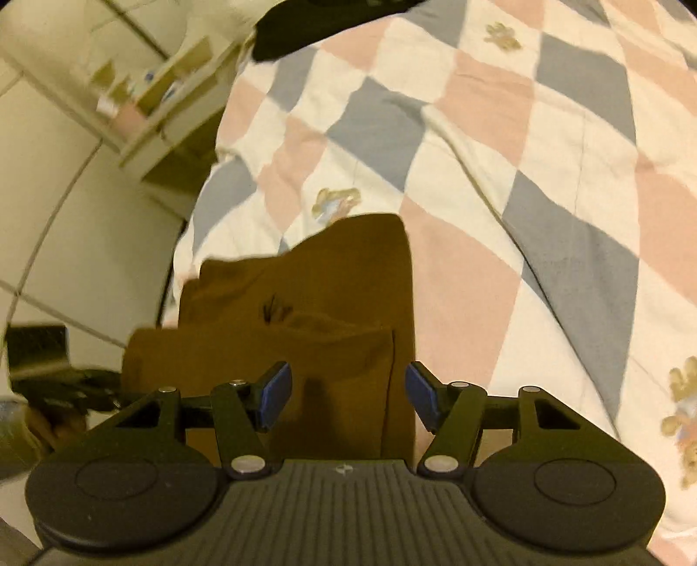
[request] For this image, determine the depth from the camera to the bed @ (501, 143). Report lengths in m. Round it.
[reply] 0.26 m
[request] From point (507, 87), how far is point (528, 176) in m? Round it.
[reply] 0.14 m
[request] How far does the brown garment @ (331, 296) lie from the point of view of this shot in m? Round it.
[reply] 0.24 m
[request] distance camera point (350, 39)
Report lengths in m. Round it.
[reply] 0.41 m
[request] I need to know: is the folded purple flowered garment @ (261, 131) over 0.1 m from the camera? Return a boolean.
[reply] not in view
